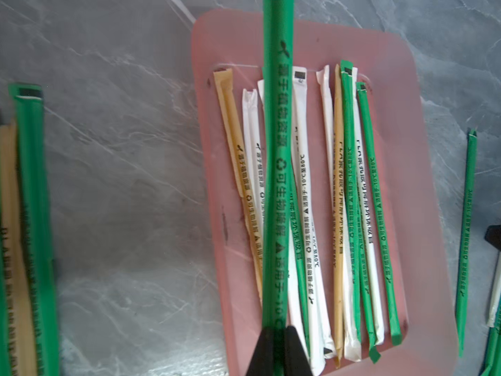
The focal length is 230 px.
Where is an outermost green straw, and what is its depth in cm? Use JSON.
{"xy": [463, 273], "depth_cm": 26.0}
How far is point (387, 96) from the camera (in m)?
0.23
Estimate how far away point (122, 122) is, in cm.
16.7
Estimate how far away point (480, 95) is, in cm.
29.9
